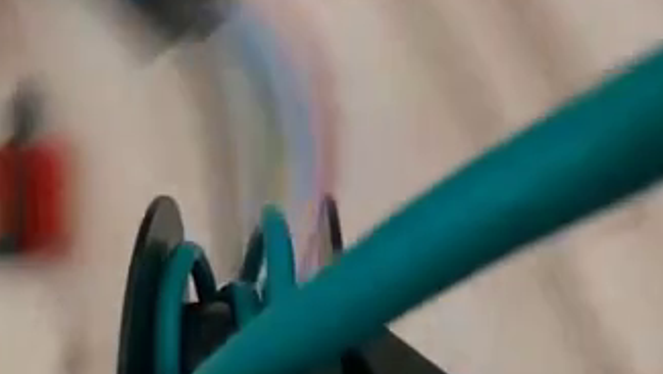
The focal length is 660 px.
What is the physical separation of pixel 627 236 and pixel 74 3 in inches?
12.89

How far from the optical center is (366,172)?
13.43 inches

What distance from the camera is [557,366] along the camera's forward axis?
1.000 feet

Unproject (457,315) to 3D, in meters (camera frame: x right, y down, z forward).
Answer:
(0.059, 0.061, 0.317)

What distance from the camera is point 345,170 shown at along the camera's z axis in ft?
1.12

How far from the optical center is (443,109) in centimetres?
34.4

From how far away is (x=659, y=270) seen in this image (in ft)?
1.02

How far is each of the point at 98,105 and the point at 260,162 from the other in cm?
10.4

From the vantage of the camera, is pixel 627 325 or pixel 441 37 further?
pixel 441 37

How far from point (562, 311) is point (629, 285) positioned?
0.03m

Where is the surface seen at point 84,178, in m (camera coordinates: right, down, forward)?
(-0.139, -0.005, 0.362)

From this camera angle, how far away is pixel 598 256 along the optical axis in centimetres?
31.5

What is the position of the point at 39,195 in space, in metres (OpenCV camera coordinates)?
(-0.161, 0.004, 0.352)

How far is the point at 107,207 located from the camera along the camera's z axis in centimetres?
35.5

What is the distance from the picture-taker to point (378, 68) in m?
0.35

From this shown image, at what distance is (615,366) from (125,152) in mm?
268

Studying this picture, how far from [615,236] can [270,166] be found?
0.17 m

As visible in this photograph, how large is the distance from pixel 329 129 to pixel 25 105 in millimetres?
182

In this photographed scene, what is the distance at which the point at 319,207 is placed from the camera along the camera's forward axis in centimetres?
33.7

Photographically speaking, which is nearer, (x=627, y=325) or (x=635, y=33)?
(x=627, y=325)
